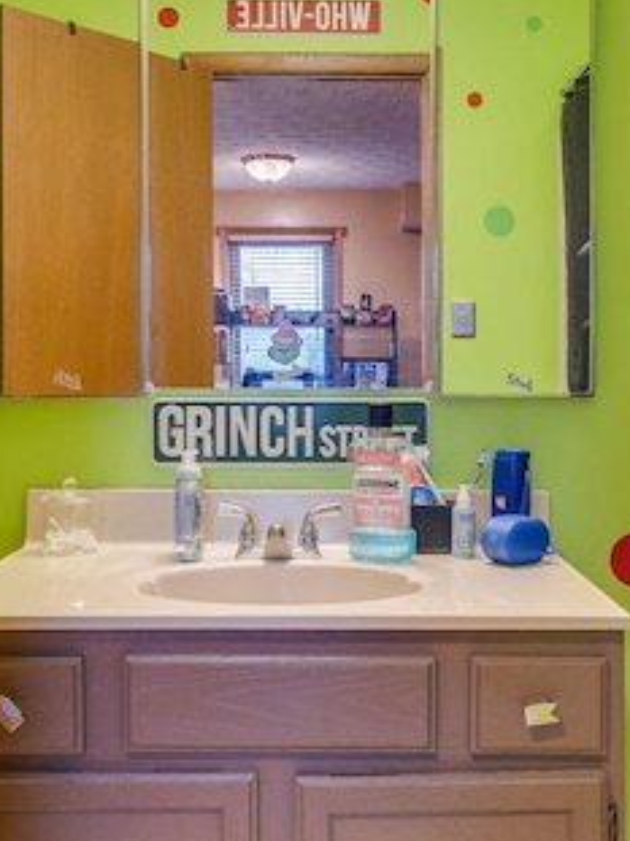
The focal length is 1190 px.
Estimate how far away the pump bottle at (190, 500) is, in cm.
198.5
